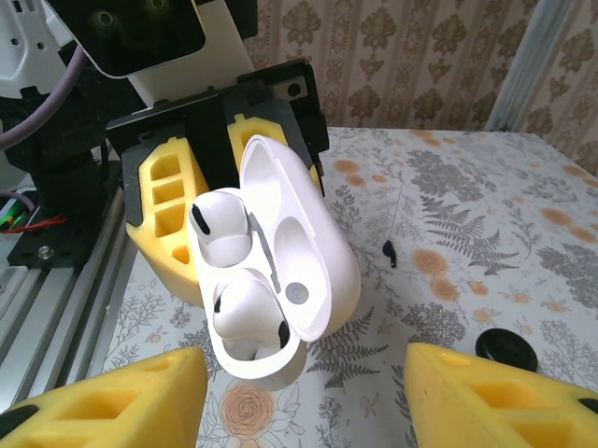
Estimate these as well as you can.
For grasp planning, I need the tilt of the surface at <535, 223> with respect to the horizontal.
approximately 0°
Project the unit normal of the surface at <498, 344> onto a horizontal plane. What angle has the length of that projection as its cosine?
approximately 82°
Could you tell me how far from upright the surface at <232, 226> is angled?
approximately 35°
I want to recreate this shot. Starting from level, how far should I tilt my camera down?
approximately 39°
